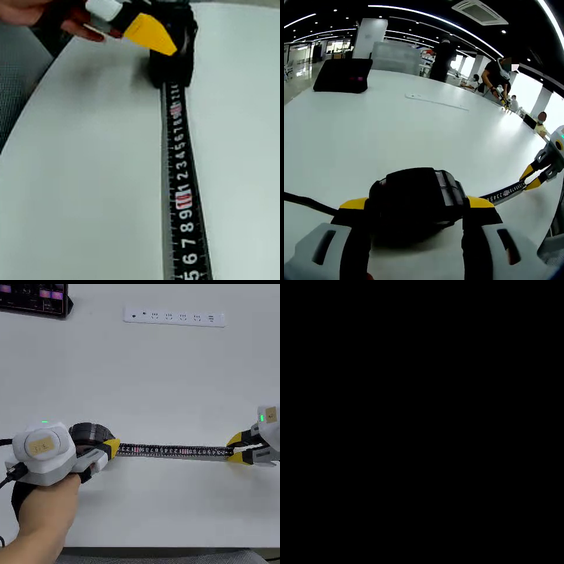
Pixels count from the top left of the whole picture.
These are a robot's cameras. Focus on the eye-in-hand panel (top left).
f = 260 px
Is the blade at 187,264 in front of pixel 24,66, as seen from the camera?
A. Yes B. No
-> A. Yes
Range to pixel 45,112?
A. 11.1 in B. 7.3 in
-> A. 11.1 in
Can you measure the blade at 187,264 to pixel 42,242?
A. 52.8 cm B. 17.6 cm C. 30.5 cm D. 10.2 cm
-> D. 10.2 cm
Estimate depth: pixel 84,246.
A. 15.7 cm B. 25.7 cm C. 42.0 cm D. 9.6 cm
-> A. 15.7 cm
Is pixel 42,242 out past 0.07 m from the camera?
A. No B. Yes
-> B. Yes
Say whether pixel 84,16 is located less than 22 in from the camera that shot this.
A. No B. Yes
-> B. Yes
